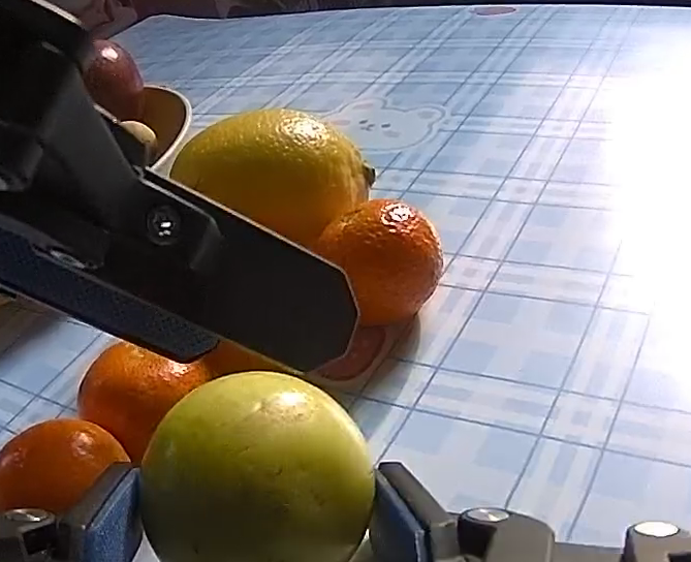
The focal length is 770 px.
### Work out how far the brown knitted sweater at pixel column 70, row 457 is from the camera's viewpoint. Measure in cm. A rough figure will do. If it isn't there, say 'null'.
null

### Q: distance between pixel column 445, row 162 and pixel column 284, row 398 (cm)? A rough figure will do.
20 centimeters

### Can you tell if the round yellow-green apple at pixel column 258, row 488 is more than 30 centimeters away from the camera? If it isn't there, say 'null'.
No

